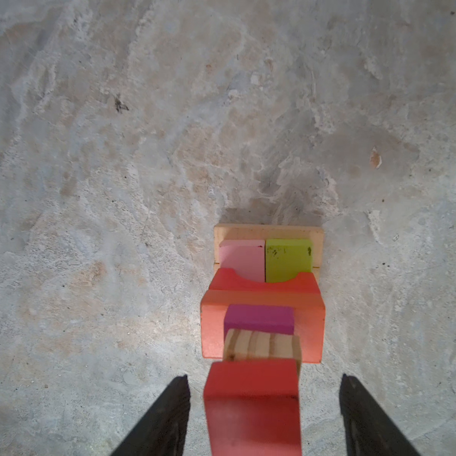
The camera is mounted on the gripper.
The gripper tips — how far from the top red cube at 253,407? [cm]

1.5 centimeters.

